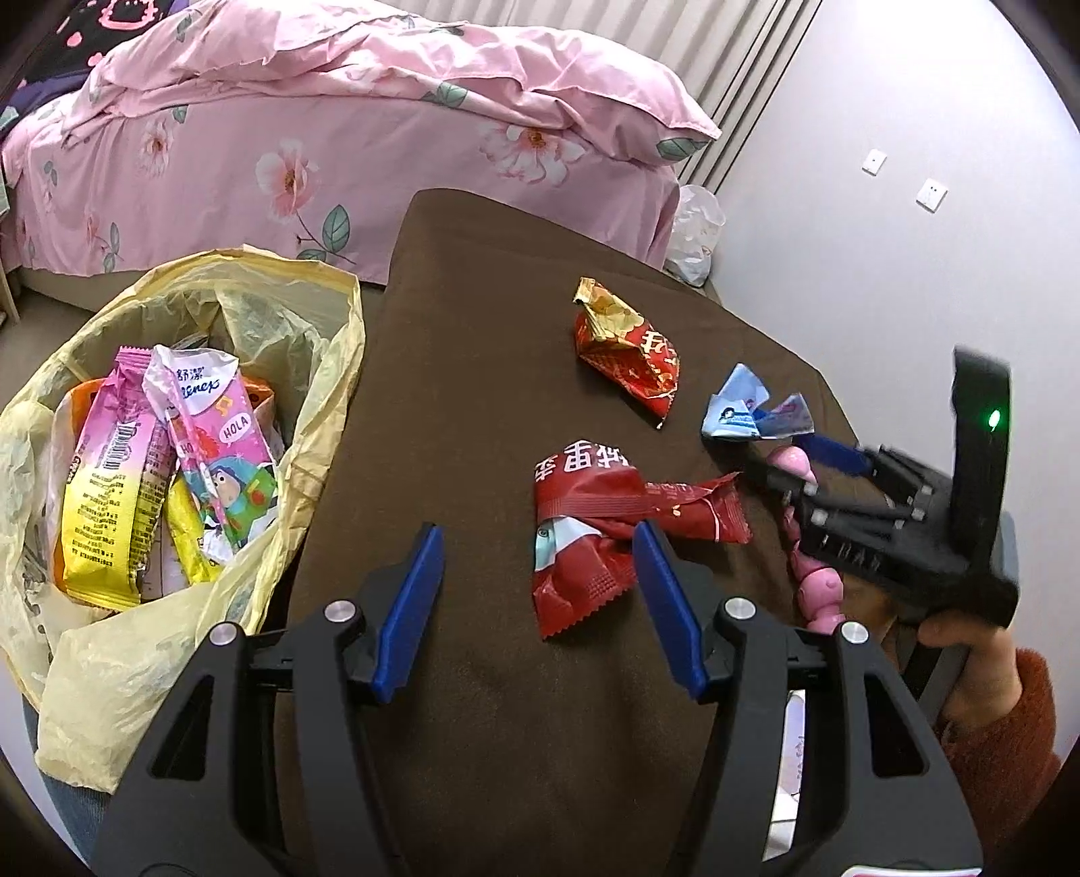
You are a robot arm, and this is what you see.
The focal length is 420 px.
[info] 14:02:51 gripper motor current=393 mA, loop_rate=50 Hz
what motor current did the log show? 393 mA
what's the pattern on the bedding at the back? flowers and green leaves
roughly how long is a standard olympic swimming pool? 50 metres
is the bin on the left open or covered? open, with rubbish inside
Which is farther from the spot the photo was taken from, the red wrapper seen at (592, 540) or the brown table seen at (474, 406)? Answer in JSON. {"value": "brown table"}
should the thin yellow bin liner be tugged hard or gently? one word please gently
